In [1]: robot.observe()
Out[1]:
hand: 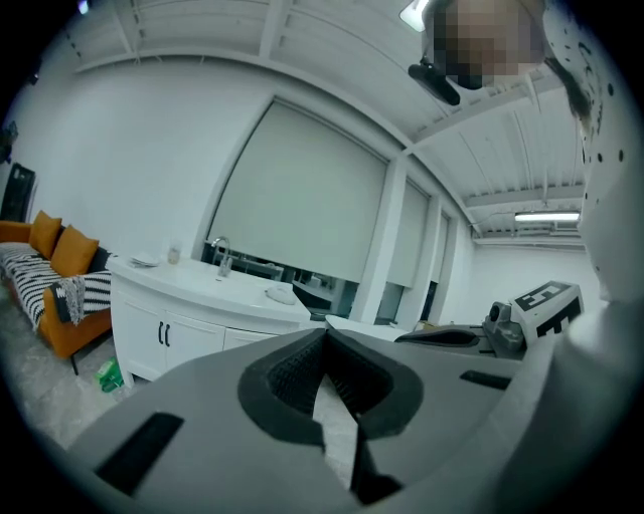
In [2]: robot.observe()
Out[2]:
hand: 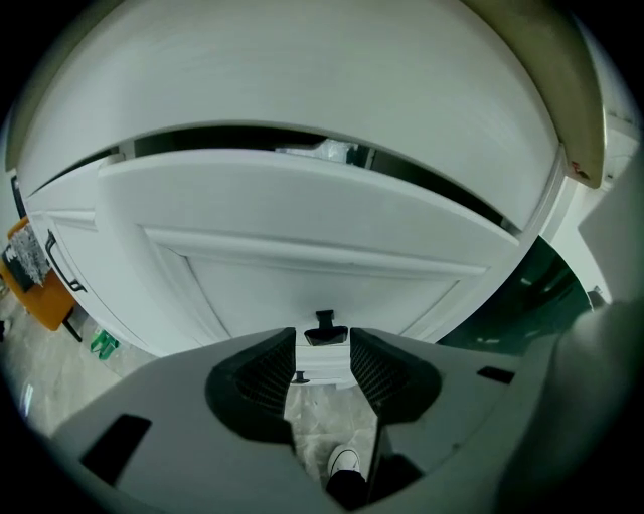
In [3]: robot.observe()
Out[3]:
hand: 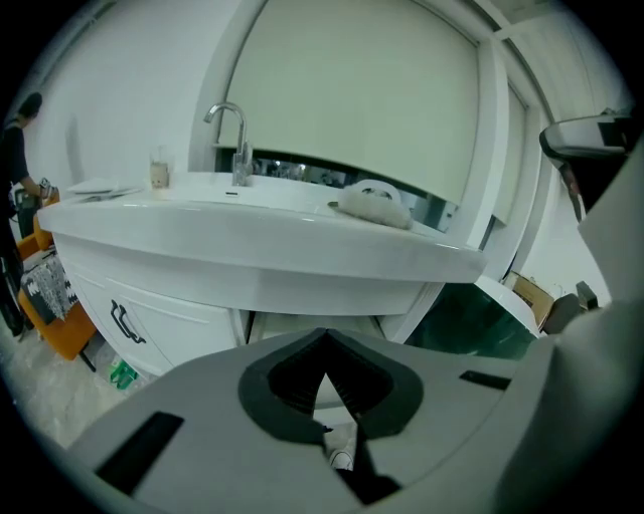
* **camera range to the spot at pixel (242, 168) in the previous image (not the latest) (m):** 0.04
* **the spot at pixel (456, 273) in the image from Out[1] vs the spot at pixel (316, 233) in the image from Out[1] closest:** spot at pixel (316, 233) in the image from Out[1]
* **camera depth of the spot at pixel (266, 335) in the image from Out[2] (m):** 0.08
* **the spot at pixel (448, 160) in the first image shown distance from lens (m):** 1.41
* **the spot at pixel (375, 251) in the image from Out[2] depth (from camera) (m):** 0.07
